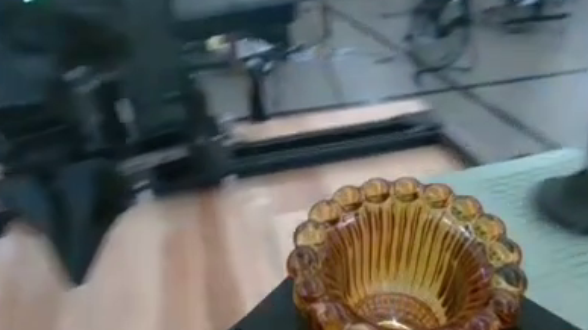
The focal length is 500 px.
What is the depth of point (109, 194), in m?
0.34
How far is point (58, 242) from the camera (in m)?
0.31
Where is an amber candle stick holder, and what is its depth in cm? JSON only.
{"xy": [409, 277], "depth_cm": 10.0}
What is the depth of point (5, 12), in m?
0.31
